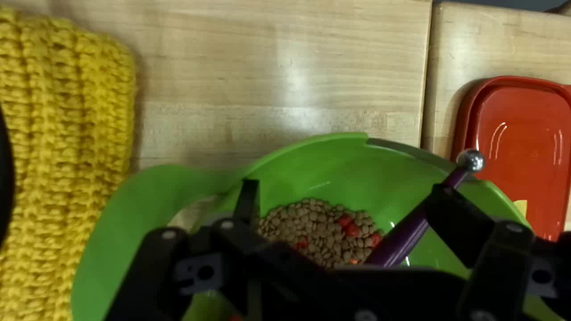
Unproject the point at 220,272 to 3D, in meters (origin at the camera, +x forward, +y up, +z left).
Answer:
(0.116, -0.039, 0.023)

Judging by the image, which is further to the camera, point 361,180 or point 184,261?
point 361,180

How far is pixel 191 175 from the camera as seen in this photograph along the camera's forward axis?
0.17 metres

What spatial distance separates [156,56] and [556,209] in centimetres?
32.8

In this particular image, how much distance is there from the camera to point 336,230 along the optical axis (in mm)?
216

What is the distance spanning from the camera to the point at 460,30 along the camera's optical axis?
0.799 feet

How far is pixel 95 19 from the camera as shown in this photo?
18.1 cm

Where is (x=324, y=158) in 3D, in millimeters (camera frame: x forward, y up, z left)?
(191, 1, -22)

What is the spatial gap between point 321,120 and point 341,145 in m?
0.05

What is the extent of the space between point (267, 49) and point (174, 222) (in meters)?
0.12

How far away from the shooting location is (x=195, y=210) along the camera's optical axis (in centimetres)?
20.4

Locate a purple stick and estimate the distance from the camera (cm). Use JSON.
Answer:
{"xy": [408, 236], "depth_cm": 16.0}

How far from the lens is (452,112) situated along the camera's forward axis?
25.1 centimetres

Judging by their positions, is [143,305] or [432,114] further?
[432,114]

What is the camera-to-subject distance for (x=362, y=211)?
22.0 cm

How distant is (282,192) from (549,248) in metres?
0.13

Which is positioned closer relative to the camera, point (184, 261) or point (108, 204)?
point (184, 261)

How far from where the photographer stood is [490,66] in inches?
10.00
